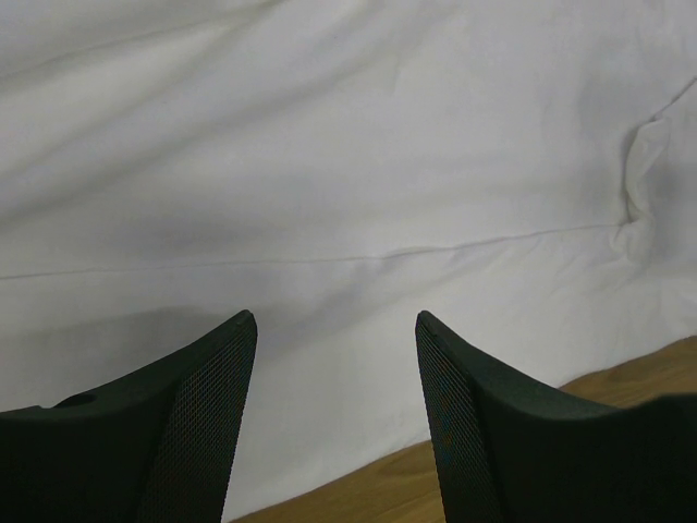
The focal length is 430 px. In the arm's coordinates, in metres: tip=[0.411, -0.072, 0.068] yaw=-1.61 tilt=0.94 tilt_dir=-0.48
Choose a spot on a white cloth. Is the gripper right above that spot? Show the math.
White cloth: pixel (334, 168)
Spot straight below the gripper: (281, 303)
Error right in the picture ≈ 0.027 m
Error up in the picture ≈ 0.062 m
Picture right, in the arm's axes = (cos(yaw), sin(yaw)) = (cos(-1.61), sin(-1.61)) = (-0.039, -0.999)
Picture up, in the arm's axes = (-sin(yaw), cos(yaw)) = (0.999, -0.039)
Move = error right · picture right + error up · picture up = 0.027 · (-0.039, -0.999) + 0.062 · (0.999, -0.039) = (0.061, -0.029) m
New position = tip + move = (0.411, -0.072) + (0.061, -0.029) = (0.472, -0.101) m
Length of the move = √(0.061² + (-0.029)²) = 0.068 m
Lined up (within 0.02 m)? 0.068 ≥ 0.02, so no
